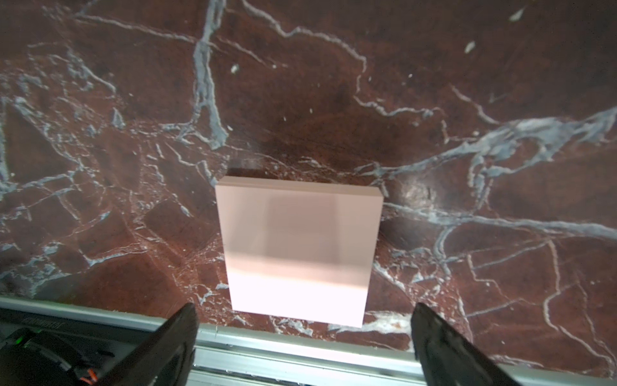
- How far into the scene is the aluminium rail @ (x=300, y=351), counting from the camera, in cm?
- 15.1 centimetres.
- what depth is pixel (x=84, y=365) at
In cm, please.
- Depth: 17.4 centimetres.
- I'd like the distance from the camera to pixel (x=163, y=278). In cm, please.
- Somewhere near 14.5 centimetres.
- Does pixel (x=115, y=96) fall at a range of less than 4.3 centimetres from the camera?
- No
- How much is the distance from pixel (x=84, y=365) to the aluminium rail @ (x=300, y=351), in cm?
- My estimate is 17.8 centimetres.
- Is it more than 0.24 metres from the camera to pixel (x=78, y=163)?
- No
